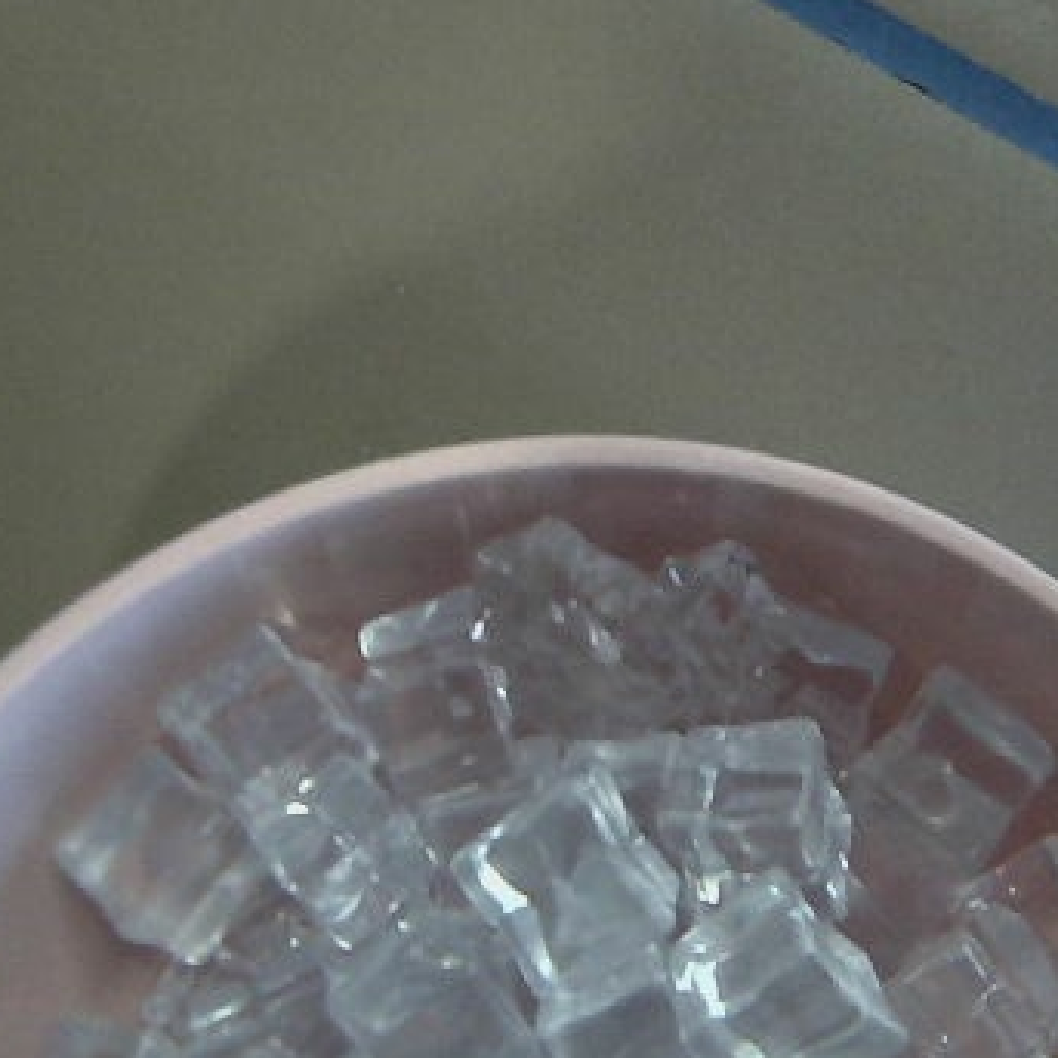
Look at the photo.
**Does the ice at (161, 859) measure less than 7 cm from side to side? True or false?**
true

